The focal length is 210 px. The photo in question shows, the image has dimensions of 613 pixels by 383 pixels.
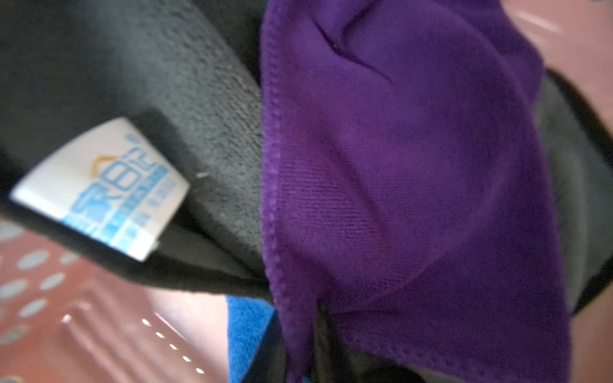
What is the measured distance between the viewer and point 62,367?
12.8 cm

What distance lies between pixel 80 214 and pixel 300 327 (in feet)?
0.23

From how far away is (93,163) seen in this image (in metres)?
0.05

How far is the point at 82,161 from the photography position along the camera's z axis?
0.174 feet

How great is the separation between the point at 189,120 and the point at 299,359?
78 millimetres

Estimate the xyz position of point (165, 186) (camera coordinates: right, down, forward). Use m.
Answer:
(-0.039, -0.001, 0.062)

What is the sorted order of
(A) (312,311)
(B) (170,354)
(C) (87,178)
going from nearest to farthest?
(C) (87,178)
(A) (312,311)
(B) (170,354)

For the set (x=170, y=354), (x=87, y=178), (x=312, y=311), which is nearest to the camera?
(x=87, y=178)

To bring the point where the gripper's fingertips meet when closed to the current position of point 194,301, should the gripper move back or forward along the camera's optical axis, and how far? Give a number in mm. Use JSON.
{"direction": "forward", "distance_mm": 29}

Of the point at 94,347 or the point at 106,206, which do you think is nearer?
the point at 106,206

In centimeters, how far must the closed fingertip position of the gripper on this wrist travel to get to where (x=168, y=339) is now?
8.9

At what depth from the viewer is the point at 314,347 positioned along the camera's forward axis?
70 millimetres

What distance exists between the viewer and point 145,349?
125mm

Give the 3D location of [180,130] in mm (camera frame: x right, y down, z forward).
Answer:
(-36, -17, 64)

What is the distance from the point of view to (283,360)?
0.207ft

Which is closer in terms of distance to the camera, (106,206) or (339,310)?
(106,206)

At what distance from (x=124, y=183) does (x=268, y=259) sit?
0.05 meters

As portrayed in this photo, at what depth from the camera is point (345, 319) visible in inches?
3.69

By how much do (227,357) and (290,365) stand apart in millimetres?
73

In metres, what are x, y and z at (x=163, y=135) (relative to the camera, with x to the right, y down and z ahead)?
(-0.042, -0.015, 0.065)

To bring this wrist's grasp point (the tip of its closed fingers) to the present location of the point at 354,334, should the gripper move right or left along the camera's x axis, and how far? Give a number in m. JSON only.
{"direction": "right", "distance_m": 0.021}

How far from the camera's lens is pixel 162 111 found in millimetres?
62

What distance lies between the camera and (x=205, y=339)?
121mm

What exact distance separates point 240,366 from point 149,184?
3.10 inches

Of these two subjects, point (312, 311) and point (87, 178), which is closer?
point (87, 178)

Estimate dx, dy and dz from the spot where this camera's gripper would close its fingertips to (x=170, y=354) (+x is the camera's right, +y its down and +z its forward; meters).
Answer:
(-0.076, 0.037, 0.028)
